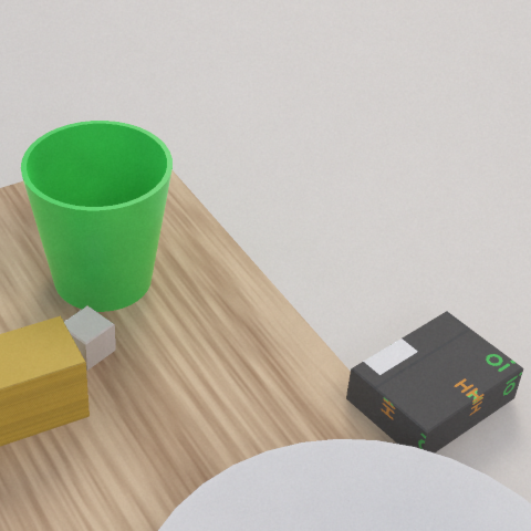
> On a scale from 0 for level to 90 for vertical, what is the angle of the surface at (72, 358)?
1 degree
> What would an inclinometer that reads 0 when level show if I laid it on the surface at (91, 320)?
0 degrees
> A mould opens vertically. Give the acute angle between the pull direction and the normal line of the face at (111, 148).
81 degrees
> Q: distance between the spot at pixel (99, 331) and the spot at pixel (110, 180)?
10 centimeters
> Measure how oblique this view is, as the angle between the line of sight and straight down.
49 degrees
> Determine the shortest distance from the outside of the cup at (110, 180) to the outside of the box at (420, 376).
13 centimeters
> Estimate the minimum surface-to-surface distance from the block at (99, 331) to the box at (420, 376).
13 centimeters
